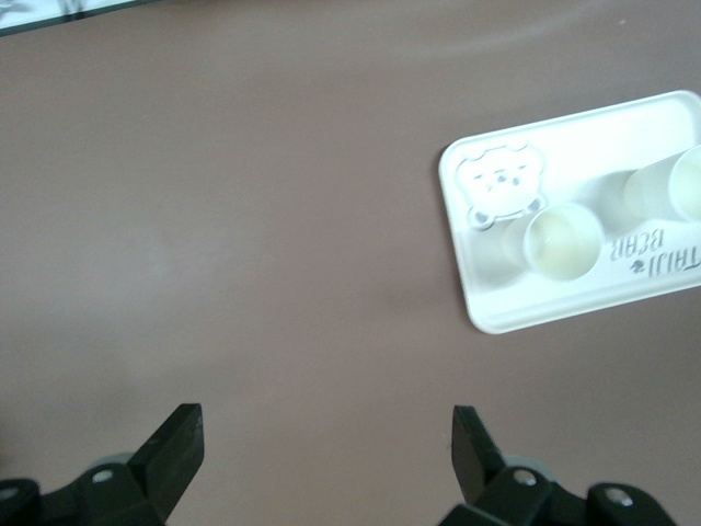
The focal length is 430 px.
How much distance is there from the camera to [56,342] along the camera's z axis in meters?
0.48

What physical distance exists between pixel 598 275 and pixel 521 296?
0.10 m

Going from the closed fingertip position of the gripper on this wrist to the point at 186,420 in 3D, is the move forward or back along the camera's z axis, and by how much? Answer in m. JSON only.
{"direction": "back", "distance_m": 0.027}

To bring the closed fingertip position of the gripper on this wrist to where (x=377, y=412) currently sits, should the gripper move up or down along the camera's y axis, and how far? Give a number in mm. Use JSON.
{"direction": "down", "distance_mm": 106}

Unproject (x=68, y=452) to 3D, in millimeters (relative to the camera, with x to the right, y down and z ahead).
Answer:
(-329, 212, 485)

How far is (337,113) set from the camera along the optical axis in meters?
0.47

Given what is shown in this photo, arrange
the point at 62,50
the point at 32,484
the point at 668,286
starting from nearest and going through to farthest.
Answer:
the point at 32,484 → the point at 62,50 → the point at 668,286

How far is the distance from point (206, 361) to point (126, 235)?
167 mm

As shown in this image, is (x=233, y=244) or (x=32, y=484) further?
(x=233, y=244)

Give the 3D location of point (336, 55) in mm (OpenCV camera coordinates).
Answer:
(-19, -234, 465)

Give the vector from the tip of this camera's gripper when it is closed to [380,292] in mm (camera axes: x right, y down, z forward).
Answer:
(41, -35, 320)

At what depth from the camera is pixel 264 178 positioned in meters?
0.47

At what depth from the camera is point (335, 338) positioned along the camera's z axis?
0.49 metres

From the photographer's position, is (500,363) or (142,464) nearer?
(142,464)

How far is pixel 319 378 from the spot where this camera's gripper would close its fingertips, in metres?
0.33

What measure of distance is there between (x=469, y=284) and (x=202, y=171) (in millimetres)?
325

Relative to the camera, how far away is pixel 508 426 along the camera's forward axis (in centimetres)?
50.1

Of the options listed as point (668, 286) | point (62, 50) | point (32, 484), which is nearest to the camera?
point (32, 484)

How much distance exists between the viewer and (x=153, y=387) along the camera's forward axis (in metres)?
0.48

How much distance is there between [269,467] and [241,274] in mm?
228

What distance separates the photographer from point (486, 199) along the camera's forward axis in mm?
480

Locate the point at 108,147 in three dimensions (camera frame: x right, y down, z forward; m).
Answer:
(-0.269, -0.132, 0.463)

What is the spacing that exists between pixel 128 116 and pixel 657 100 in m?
0.59

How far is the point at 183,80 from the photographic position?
46.1 centimetres

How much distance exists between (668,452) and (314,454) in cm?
42.7

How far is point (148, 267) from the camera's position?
0.47 metres

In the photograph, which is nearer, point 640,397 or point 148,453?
point 148,453
